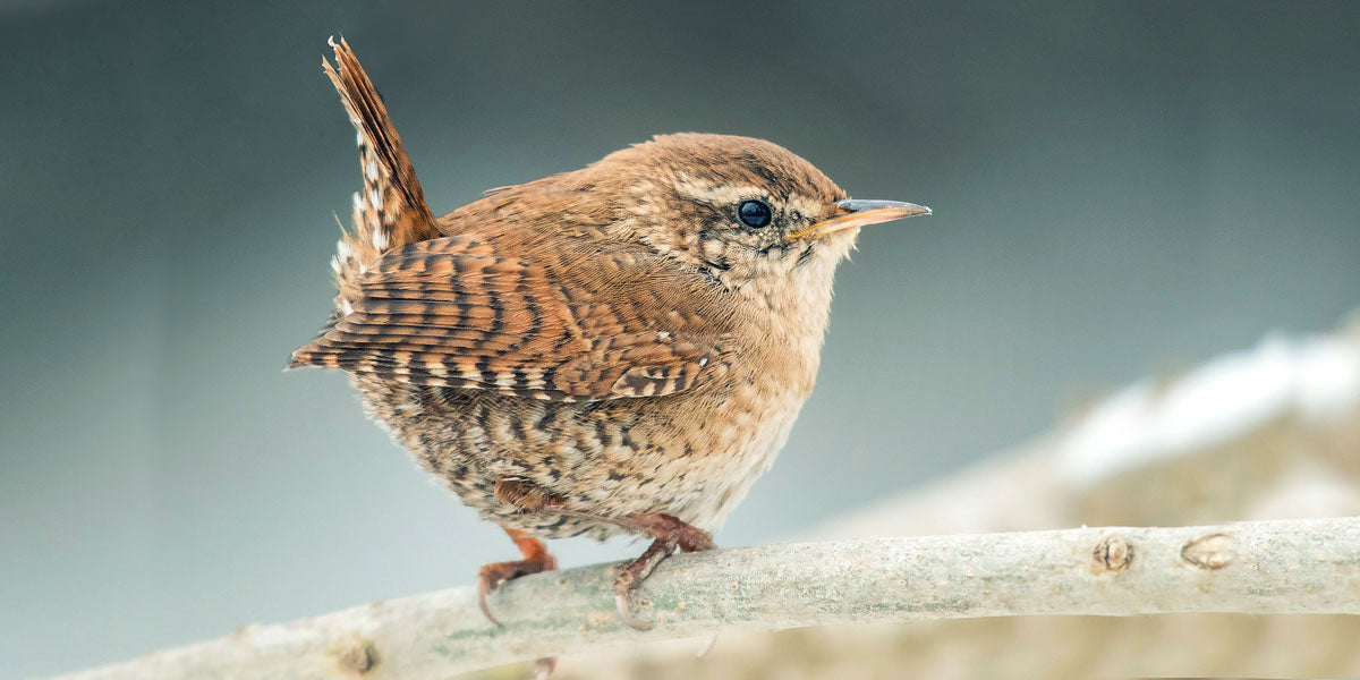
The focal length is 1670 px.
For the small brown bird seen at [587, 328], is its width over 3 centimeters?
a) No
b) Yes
b
